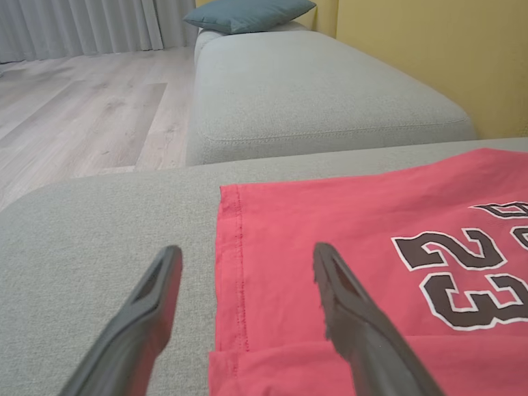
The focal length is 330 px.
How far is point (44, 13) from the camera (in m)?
3.10
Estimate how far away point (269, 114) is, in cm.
62.8
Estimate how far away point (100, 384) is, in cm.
6.2
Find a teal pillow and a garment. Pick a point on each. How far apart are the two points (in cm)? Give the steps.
Teal pillow: at (244, 13), depth ~ 146.5 cm
Garment: at (478, 235), depth ~ 26.5 cm
Offset in the image plane ~ 97.1 cm
Depth offset = 146.5 - 26.5 = 120.0 cm
Distance = sqrt(offset in the image plane**2 + depth offset**2) = sqrt(97.1**2 + 120.0**2) = 154.4 cm
